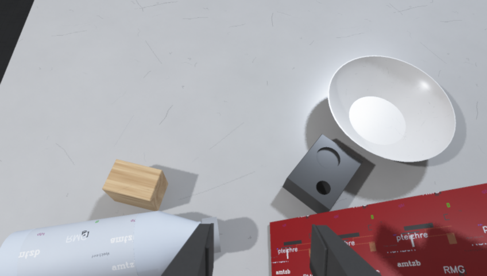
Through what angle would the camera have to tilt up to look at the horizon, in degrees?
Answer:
61°
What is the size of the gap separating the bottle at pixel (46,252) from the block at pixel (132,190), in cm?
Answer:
0.8 cm
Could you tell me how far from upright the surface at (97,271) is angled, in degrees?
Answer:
51°
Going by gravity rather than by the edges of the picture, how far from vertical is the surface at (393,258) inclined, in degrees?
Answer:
47°
